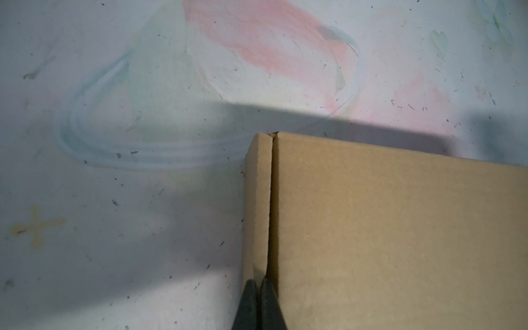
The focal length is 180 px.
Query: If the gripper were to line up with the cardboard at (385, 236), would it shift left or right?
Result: Right
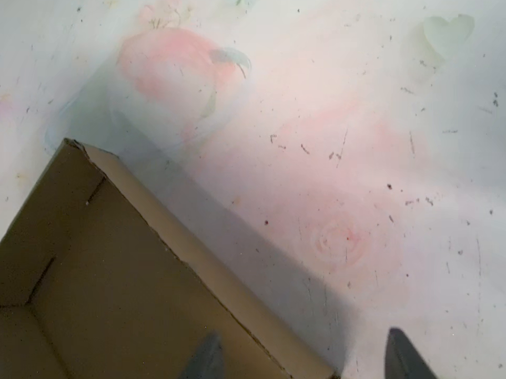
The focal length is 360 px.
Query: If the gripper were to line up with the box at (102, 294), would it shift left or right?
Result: Left
